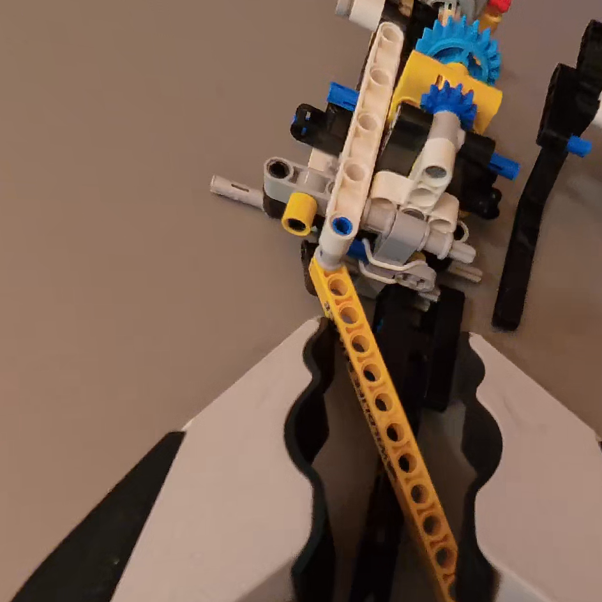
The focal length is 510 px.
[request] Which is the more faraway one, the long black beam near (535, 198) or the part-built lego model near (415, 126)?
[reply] the long black beam
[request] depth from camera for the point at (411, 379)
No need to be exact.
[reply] 14 centimetres
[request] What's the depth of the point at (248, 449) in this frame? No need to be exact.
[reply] 9 centimetres
